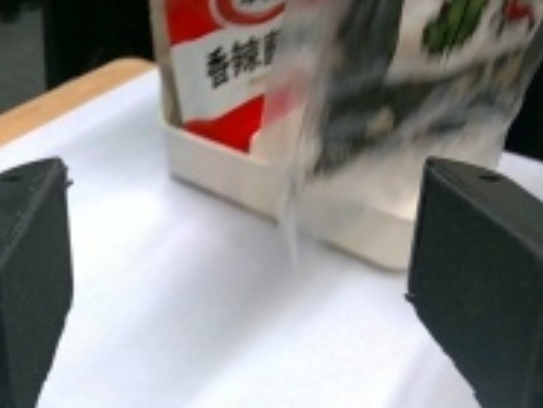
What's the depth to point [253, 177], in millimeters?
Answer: 457
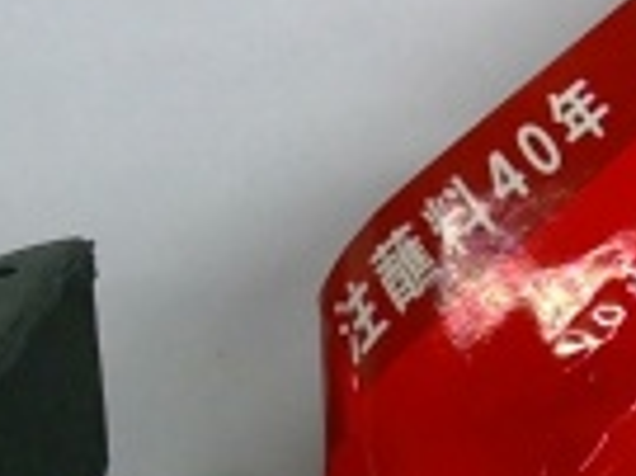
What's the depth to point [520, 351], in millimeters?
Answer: 110
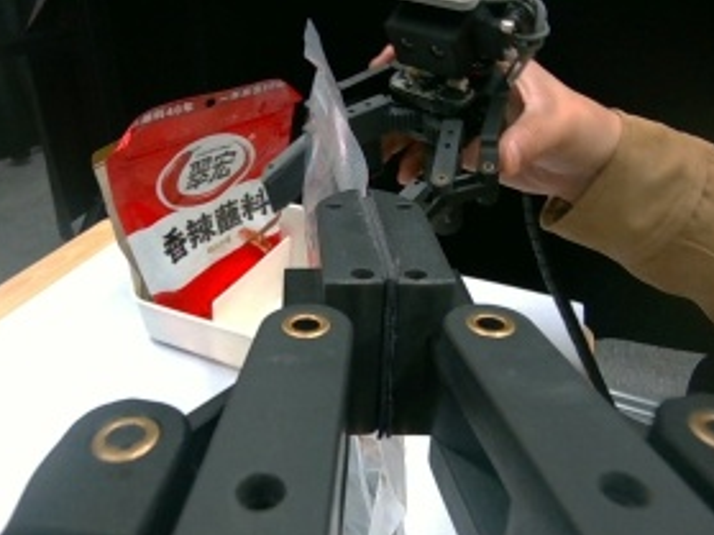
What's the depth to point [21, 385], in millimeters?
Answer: 430
